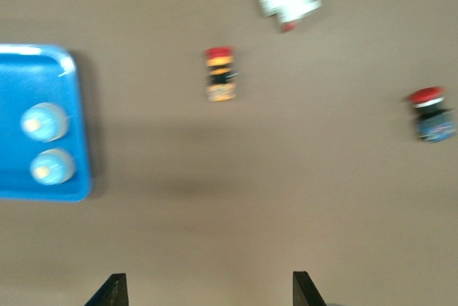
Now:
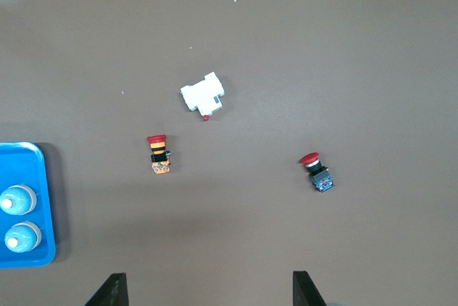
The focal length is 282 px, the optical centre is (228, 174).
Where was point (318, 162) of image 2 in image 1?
[437, 101]
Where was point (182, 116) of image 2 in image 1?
[253, 24]
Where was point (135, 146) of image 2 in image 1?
[189, 61]
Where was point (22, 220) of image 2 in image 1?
[52, 147]
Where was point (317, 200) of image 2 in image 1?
[421, 154]
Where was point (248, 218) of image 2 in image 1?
[324, 168]
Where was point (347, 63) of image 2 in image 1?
out of view
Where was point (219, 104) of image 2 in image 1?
[309, 6]
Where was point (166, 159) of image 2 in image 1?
[227, 82]
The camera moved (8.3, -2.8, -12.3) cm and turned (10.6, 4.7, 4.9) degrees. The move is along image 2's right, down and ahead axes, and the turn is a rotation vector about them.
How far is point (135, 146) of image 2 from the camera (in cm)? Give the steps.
In image 1: (189, 61)
Lens distortion: small
With the camera's turn undone = (189, 61) rotated by (-10.6, -4.7, -4.9) degrees = (161, 121)
Disparity in x = 161 - 135 = 26 px
Pixels from centre = 161 - 228 = -67 px
Depth = (focal length × move right - pixels from centre × move ahead) / disparity = (282 × 8.3 - (-67) × (-12.3)) / 26 = (2340.6 - 824.1) / 26 = 1516.5 / 26 = 58.3 cm
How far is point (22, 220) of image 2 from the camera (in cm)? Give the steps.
In image 1: (52, 147)
Lens distortion: small
With the camera's turn undone = (52, 147) rotated by (-10.6, -4.7, -4.9) degrees = (18, 216)
Disparity in x = 18 - 22 = -4 px, too small to triangulate
Estimated depth ≈ 61.1 cm
